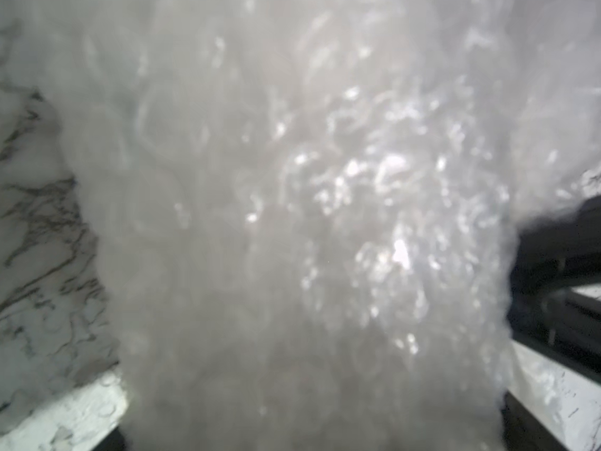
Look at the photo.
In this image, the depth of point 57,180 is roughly 9.1 centimetres.
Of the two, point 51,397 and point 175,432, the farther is point 51,397.
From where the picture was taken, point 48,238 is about 9.3 centimetres away.
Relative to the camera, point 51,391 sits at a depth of 10.2 centimetres.
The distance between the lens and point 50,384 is 10.2 centimetres.
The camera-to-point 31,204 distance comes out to 9.0 centimetres.
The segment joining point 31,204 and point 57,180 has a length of 0.8 centimetres.
